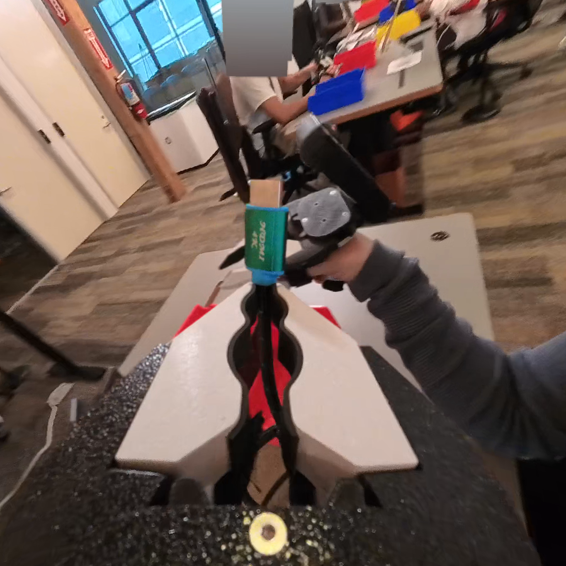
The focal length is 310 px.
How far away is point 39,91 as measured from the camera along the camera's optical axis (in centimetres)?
378.6

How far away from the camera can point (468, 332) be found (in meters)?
0.340

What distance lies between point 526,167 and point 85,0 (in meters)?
5.766

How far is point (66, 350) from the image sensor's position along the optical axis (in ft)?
7.262

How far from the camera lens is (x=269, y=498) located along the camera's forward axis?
0.380 m

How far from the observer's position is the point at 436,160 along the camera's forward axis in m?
2.438

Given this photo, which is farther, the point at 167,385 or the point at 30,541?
the point at 167,385

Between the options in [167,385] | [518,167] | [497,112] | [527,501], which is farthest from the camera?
[497,112]

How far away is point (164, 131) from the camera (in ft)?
14.358

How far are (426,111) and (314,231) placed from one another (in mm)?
3278

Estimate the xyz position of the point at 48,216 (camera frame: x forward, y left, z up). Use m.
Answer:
(3.698, 2.853, 0.776)

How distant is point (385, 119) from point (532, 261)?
104.3cm

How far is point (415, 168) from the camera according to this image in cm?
246.1

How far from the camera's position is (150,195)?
451.9 centimetres

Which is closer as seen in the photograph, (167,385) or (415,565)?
(415,565)

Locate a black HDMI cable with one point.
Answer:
[269,352]

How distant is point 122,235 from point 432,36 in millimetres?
3369

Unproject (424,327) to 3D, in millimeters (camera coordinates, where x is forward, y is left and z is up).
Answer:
(334, -146, -49)
